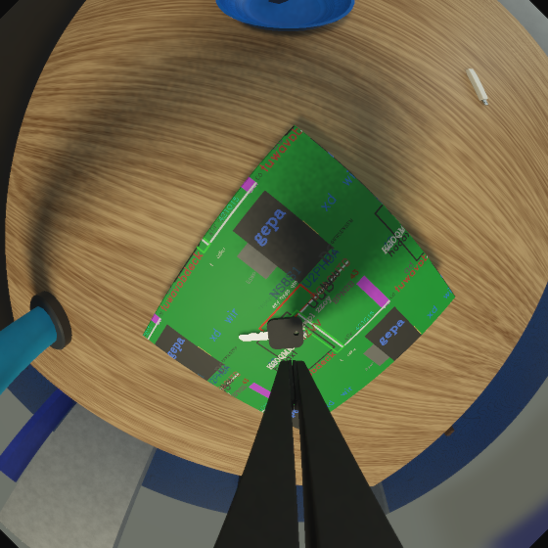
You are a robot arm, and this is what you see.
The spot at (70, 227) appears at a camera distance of 19.3 cm.
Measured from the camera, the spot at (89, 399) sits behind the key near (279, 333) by 11.9 cm.
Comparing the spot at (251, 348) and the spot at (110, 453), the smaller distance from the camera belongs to the spot at (251, 348).
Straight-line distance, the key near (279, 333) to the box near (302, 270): 5.0 cm.
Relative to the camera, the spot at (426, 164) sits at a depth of 16.7 cm.
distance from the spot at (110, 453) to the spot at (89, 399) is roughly 179.6 cm
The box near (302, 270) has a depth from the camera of 15.5 cm.
